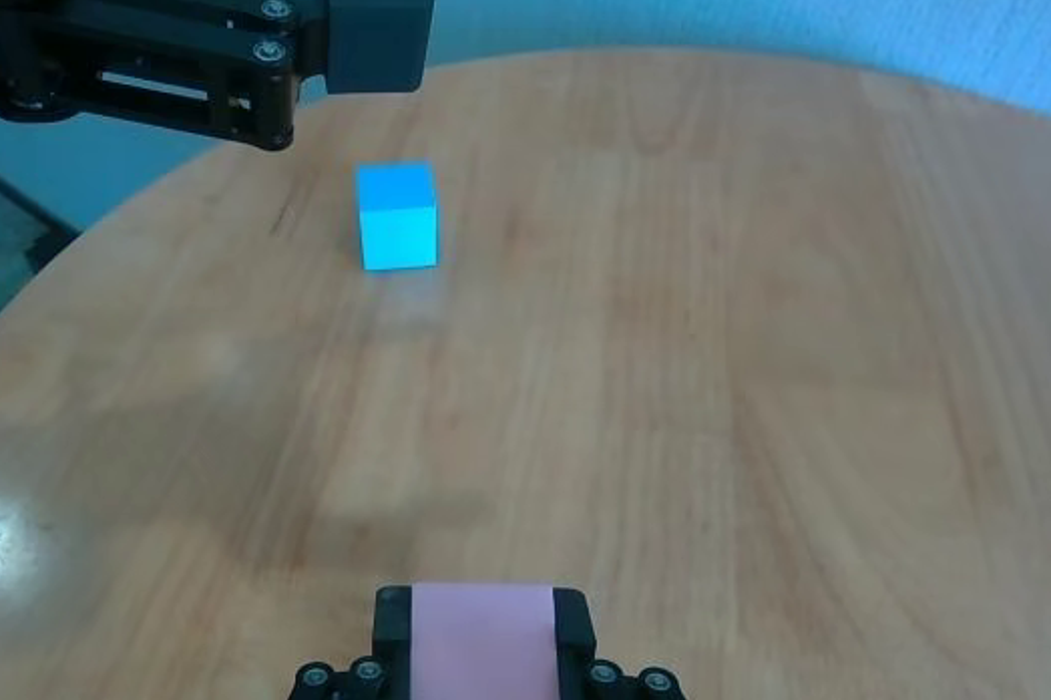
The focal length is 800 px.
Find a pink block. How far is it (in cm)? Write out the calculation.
Position in the image: (485, 654)
Edge pixels: (412, 673), (555, 673)
Size in the image = 555 - 412 = 143 px
Actual size ≈ 2.8 cm
Distance from the camera = focal length · actual size / size in the image = 800 · 2.8 / 143 = 15.7 cm
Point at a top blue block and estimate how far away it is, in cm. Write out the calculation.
Position in the image: (404, 186)
Edge pixels: (359, 189), (433, 184)
Size in the image = √((433 - 359)² + (189 - 184)²) = 74 px
Actual size ≈ 3.0 cm
Distance from the camera = focal length · actual size / size in the image = 800 · 3.0 / 74 = 32.4 cm
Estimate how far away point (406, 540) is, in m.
0.251
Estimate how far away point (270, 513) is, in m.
0.258
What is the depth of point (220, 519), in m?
0.257
